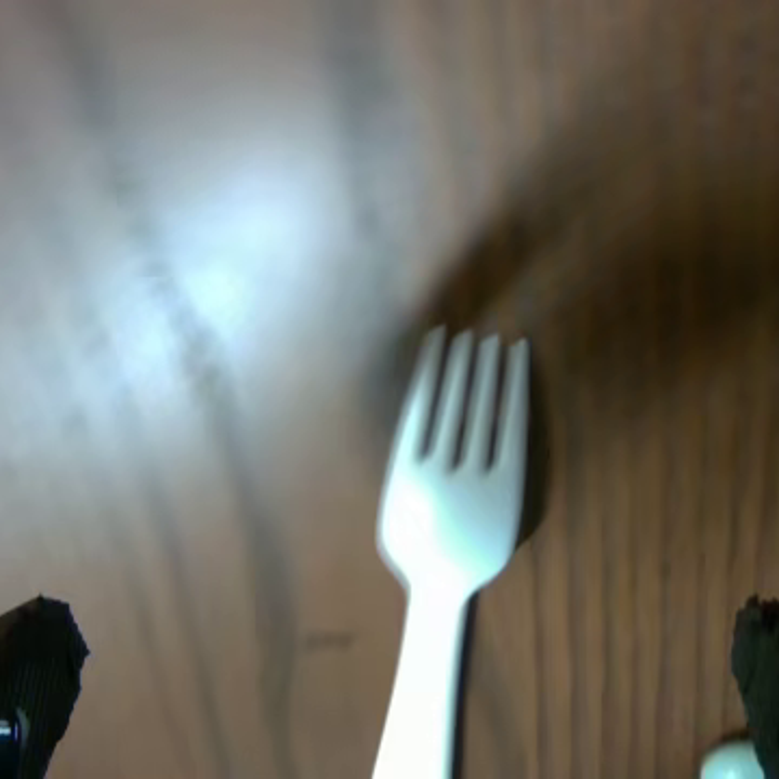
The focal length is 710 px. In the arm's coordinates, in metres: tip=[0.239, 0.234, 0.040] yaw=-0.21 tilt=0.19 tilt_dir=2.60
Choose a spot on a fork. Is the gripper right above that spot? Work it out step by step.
Fork: at (453, 483)
Going straight down, the gripper lands at: (435, 484)
Error right in the picture ≈ 0.003 m
Error up in the picture ≈ 0.000 m
Picture right, in the arm's axes = (cos(yaw), sin(yaw)) = (cos(-0.21), sin(-0.21)) = (0.978, -0.208)
Picture up, in the arm's axes = (-sin(yaw), cos(yaw)) = (0.208, 0.978)
Move = error right × picture right + error up × picture up = 0.003 × (0.978, -0.208) + 0.000 × (0.208, 0.978) = (0.003, -0.001) m
Target = tip + move = (0.239, 0.234) + (0.003, -0.001) = (0.242, 0.233) m
Length of the move = √(0.003² + (-0.001)²) = 0.003 m
Lined up (within 0.02 m)? 0.003 < 0.02, so yes
